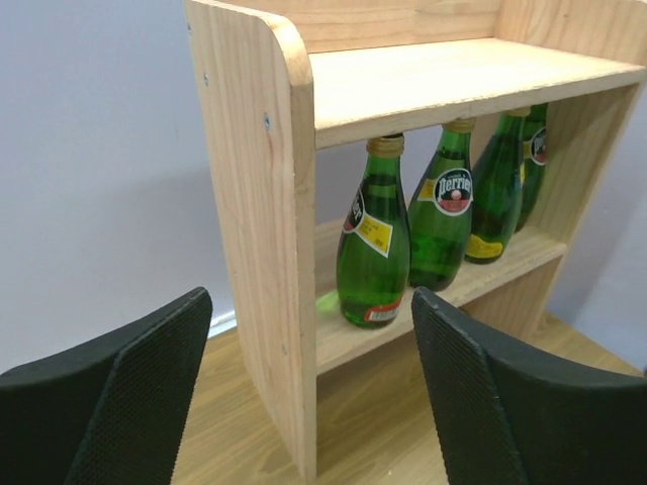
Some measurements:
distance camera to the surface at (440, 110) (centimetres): 27.0
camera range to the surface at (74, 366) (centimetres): 7.7
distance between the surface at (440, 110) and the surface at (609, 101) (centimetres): 27.4
